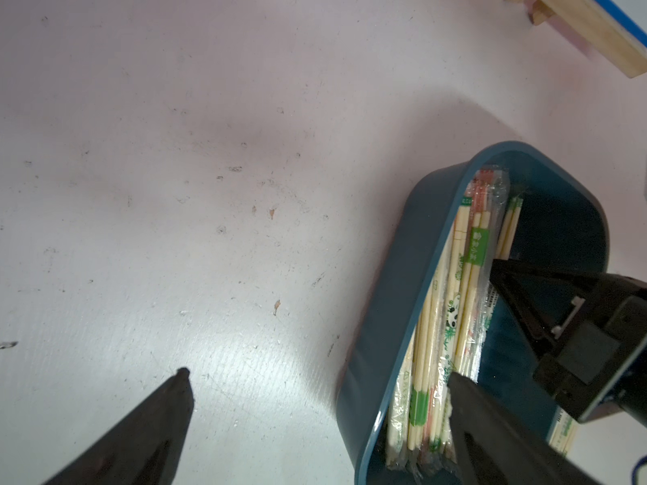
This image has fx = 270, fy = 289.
Prompt: Along the approach direction, how far is the dark teal storage box near (x=561, y=238) past the fingertips? Answer in a sentence.
Response: The axial distance from the jaws to the dark teal storage box near (x=561, y=238) is 145 millimeters.

Prompt: Figure out whether the dark teal storage box near (x=561, y=238) lies left or right of the hand. Answer in a sentence.
Response: From the hand's current position, the dark teal storage box near (x=561, y=238) is to the right.

